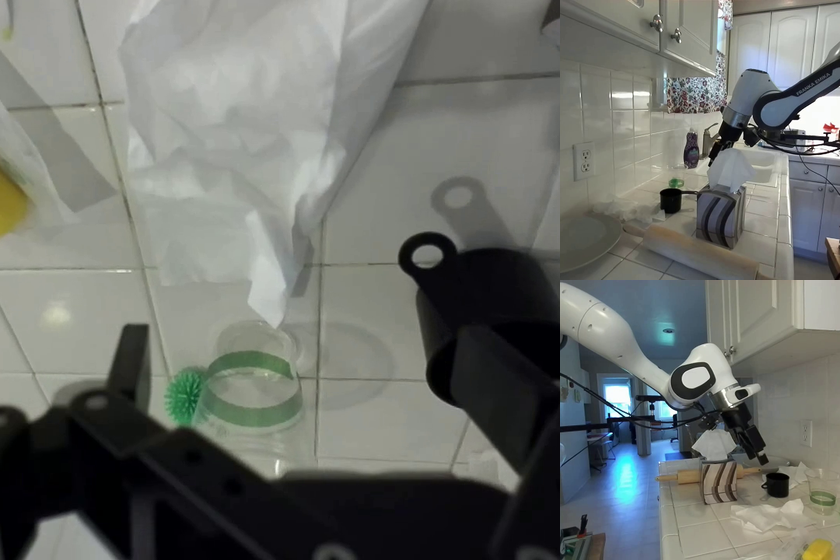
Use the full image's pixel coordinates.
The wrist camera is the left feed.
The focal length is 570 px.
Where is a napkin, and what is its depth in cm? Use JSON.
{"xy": [243, 140], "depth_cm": 28.4}
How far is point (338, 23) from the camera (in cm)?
23.6
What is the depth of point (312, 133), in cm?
28.1
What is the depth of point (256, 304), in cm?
33.8
